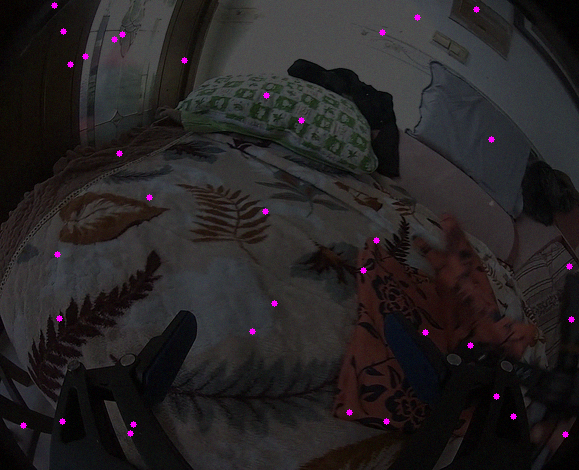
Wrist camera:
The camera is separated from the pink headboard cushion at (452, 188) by 56.6 cm.
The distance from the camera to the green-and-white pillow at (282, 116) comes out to 44.0 cm.
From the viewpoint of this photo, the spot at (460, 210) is 57.3 cm away.
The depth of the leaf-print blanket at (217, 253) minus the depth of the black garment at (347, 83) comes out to -30.3 cm.
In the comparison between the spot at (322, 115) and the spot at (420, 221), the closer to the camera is the spot at (322, 115).
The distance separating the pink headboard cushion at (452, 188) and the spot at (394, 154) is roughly 23.9 cm.
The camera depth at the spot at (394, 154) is 57.0 cm.
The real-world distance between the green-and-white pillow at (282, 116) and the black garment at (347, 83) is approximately 30.1 cm.
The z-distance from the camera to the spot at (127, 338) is 13.8 cm.
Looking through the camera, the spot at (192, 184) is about 33.3 cm away.
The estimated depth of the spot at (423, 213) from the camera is 59.5 cm.
